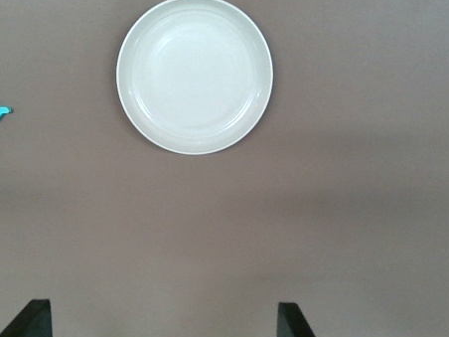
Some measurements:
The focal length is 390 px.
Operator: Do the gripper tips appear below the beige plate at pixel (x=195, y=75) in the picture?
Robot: Yes.
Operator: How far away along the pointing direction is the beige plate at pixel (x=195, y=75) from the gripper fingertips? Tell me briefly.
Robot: Around 36.0 cm to go.
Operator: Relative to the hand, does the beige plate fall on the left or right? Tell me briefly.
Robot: Confirmed: right.
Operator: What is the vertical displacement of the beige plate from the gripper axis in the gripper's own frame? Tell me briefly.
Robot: It's 14.4 cm up.
